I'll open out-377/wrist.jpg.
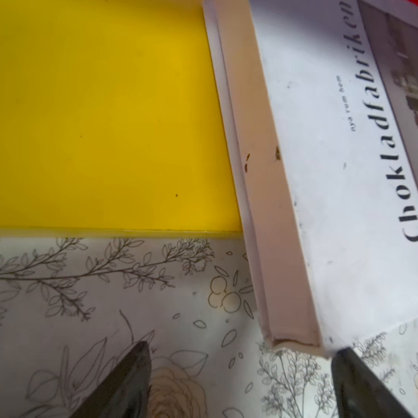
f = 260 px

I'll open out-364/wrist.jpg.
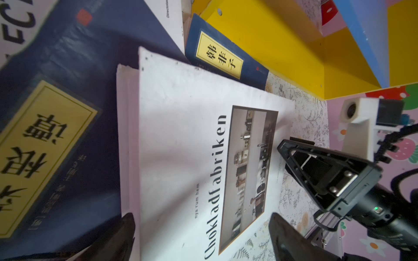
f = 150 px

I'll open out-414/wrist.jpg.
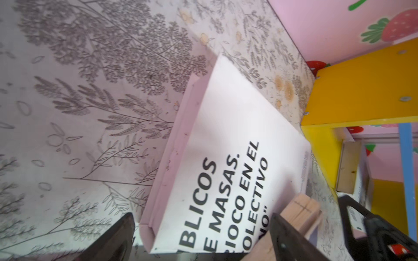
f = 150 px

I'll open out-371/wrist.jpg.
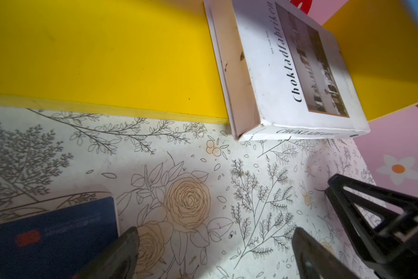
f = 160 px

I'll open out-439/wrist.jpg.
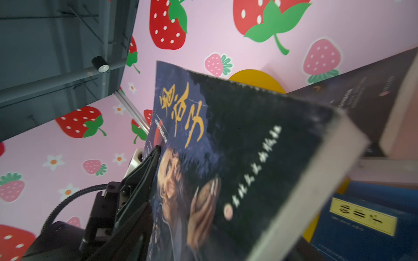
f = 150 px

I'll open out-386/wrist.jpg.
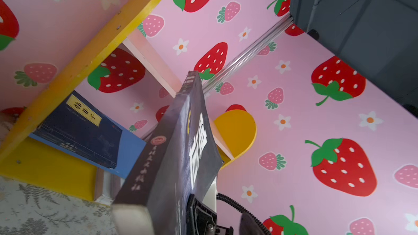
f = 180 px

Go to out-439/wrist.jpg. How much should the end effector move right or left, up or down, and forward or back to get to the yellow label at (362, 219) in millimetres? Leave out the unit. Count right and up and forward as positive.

297, -184, 110

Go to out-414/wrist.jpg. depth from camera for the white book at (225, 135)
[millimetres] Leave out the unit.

136

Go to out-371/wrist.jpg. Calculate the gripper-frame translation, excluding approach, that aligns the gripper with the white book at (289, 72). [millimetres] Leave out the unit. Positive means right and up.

80, 79

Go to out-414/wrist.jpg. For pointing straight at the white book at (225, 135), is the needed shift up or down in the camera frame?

up

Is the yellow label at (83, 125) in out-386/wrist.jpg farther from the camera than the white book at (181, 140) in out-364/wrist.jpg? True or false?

True.

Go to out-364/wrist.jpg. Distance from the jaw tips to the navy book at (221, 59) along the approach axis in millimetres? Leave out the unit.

176

